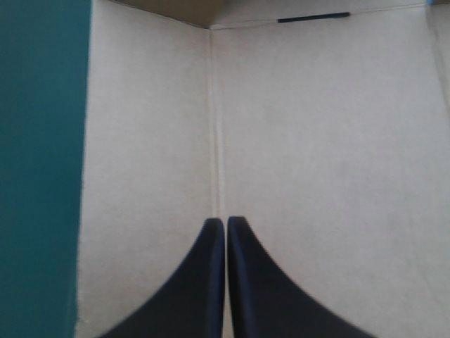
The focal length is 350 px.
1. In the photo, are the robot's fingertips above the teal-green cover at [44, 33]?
Nope.
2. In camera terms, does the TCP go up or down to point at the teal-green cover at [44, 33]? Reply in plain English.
Direction: up.
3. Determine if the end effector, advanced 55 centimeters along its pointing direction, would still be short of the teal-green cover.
nope
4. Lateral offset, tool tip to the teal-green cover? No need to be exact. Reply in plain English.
It comes to 17 centimeters to the left.
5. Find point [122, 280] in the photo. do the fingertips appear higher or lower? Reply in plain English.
The fingertips are higher in the photo.
